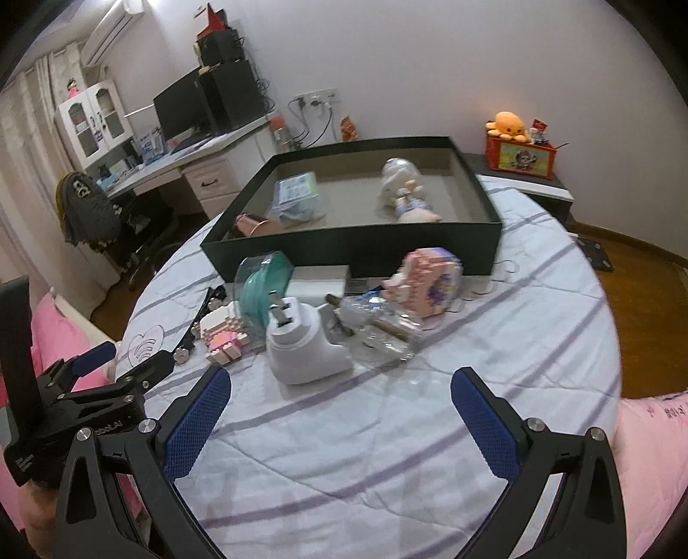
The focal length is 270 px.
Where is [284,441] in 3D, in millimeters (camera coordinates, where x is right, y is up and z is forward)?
(-36, -97, 154)

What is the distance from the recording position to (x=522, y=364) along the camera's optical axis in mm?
150

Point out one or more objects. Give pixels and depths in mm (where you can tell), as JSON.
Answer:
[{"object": "glass bottle", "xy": [383, 327]}, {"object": "black shallow box", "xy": [353, 247], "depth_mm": 214}, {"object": "clear blue case", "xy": [297, 198]}, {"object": "orange plush", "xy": [508, 125], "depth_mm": 777}, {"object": "pink block house", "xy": [430, 280], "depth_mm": 172}]

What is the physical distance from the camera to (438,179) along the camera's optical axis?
33.5cm

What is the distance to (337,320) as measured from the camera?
0.210 metres

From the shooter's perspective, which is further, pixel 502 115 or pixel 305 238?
pixel 502 115

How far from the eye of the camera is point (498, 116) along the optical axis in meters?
0.800

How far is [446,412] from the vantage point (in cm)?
14.5

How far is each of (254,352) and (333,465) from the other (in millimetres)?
111

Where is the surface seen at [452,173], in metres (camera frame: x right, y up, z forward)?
(0.165, 0.177, 0.334)

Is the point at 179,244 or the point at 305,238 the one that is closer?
the point at 305,238

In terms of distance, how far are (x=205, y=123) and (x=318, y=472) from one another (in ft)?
5.928

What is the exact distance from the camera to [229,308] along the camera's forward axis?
0.220 meters

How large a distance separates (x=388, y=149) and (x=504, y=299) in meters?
0.279

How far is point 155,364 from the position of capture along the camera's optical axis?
0.148 m

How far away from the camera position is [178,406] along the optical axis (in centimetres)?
7.3

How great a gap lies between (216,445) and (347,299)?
0.146 metres

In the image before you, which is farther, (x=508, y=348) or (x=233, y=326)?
(x=233, y=326)
